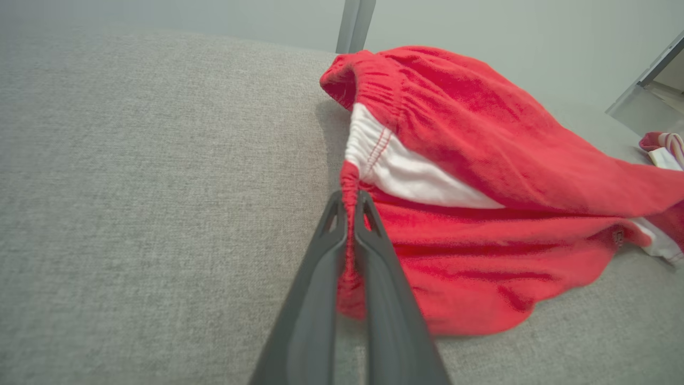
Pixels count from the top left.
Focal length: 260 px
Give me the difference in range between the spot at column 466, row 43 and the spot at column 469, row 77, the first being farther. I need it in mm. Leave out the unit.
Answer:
501
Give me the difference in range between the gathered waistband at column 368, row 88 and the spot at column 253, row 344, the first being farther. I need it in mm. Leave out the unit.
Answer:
46
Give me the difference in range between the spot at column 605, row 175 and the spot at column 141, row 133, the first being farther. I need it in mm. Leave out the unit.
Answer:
33
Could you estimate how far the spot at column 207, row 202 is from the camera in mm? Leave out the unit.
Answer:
134
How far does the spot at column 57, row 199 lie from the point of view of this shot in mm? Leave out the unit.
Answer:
116
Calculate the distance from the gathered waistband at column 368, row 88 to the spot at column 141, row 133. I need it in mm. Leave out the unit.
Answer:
140
